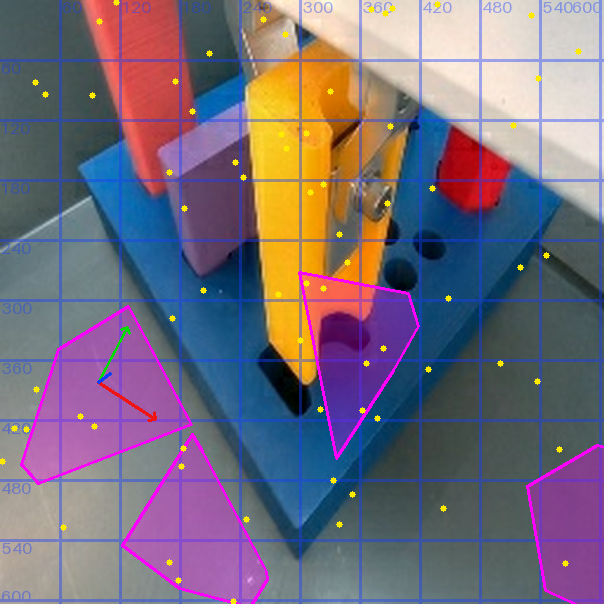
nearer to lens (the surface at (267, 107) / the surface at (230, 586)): The surface at (267, 107).
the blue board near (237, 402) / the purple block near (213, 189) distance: 7.7cm.
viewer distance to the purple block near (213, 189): 18.0cm.
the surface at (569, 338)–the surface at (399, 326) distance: 14.0cm.
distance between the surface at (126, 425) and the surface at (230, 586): 9.2cm.
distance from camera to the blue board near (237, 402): 16.8cm.
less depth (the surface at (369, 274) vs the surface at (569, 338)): The surface at (369, 274).
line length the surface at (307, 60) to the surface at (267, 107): 2.0cm.
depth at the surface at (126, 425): 21.5cm.
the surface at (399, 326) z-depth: 18.6cm.
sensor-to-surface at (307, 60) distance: 11.2cm.
